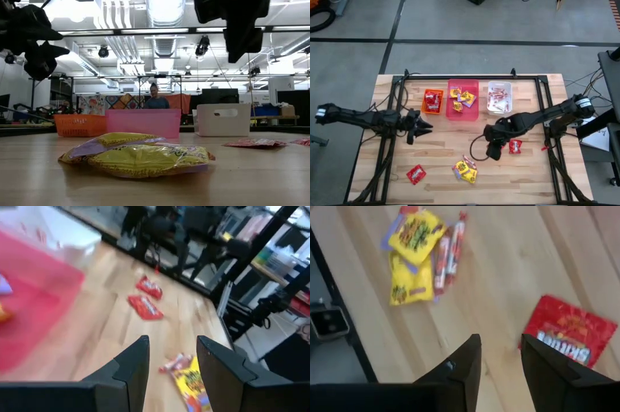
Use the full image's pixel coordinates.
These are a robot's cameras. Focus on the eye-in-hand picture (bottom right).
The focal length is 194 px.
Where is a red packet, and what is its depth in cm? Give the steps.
Position in the image: (569, 331)
Opposite edges: (533, 310), (605, 346)
Span in pixels = √((605 - 533)² + (346 - 310)²) = 80 px
Actual span ≈ 8.4 cm
Distance from the camera = focal length · actual span / span in pixels = 194 · 8.4 / 80 = 20.4 cm
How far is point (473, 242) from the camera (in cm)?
23.6
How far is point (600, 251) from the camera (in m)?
0.199
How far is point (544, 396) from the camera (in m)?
0.078
